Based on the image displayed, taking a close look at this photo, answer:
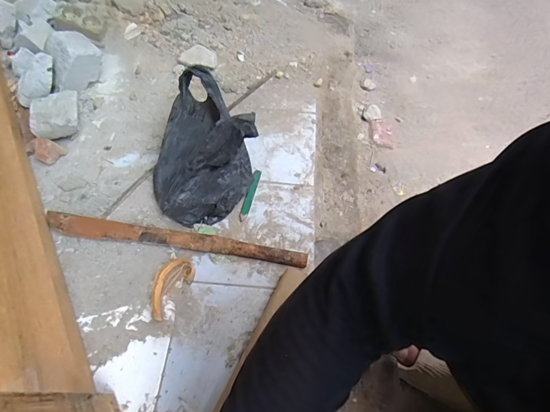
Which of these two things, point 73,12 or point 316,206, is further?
point 73,12

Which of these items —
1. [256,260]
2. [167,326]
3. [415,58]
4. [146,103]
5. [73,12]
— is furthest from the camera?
[415,58]

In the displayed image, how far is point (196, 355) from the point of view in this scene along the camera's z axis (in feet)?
1.510

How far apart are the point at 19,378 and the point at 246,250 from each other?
0.313 metres

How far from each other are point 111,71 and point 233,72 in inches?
11.06

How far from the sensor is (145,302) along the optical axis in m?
0.495

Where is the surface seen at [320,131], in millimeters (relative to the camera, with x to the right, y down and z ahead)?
(98, -159, 724)

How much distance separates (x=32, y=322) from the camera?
0.422 meters

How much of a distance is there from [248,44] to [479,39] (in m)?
0.856

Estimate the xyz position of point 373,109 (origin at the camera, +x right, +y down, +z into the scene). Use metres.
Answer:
(0.268, -0.262, 0.912)

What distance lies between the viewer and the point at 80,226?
0.545 meters

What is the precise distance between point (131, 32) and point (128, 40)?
2.8 cm

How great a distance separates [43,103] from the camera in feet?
2.001

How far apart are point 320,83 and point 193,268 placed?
0.519 meters

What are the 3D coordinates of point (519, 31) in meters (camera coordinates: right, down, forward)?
(0.883, -0.632, 1.217)

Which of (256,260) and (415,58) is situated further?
(415,58)

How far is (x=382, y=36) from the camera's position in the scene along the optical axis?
1.137 meters

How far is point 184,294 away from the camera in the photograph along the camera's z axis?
1.653ft

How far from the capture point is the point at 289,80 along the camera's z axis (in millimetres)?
793

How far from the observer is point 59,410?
30.0cm

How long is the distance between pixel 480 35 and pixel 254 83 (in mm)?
921

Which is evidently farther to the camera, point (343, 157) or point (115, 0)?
point (115, 0)

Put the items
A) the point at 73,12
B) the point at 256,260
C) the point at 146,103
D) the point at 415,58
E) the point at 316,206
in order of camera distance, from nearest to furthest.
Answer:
the point at 256,260
the point at 316,206
the point at 146,103
the point at 73,12
the point at 415,58
